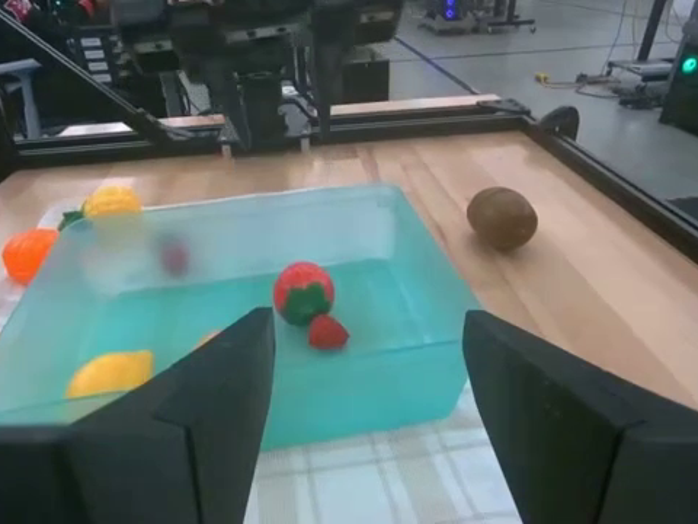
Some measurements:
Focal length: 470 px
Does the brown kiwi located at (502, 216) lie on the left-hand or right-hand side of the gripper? right
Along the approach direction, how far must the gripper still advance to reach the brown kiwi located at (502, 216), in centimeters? 29 cm
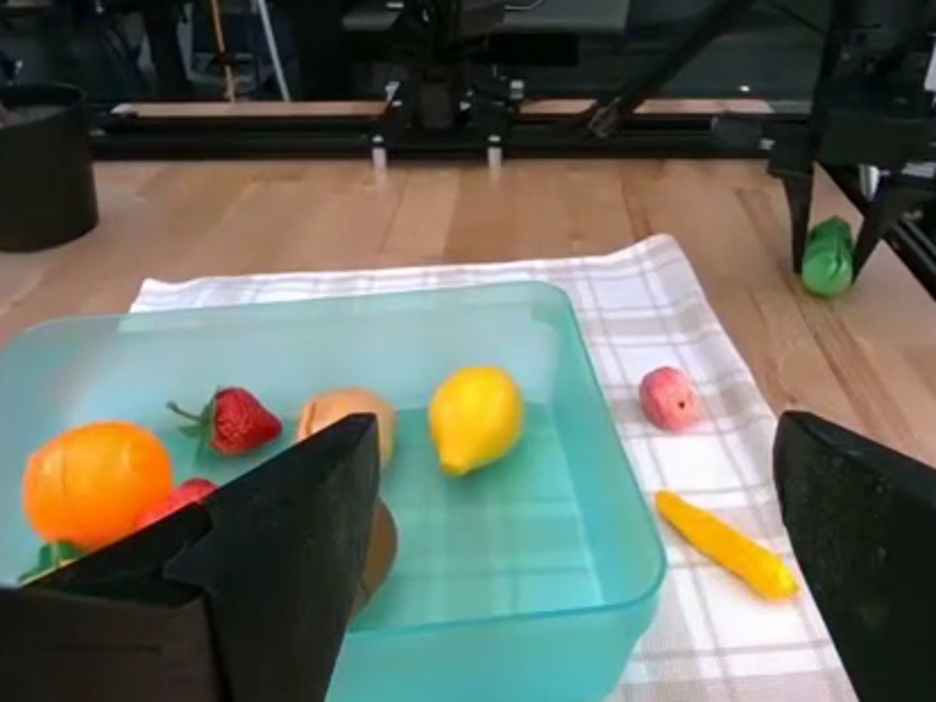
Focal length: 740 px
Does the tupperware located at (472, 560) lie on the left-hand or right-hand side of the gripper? left
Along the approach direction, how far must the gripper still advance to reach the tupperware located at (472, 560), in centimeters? 16 cm
